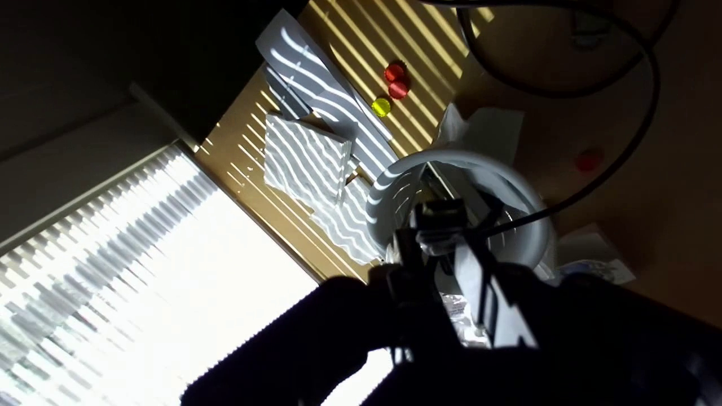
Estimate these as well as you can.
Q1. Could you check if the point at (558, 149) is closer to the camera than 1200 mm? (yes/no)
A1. Yes

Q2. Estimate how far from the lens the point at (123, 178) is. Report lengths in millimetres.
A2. Approximately 793 mm

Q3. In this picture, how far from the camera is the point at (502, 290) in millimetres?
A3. Approximately 120 mm

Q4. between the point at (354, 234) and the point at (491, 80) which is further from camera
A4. The point at (354, 234)

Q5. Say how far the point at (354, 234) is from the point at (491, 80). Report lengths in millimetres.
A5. Approximately 409 mm

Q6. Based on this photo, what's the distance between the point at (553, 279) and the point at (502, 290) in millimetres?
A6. Approximately 642 mm

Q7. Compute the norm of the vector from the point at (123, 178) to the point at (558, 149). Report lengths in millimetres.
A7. Approximately 781 mm

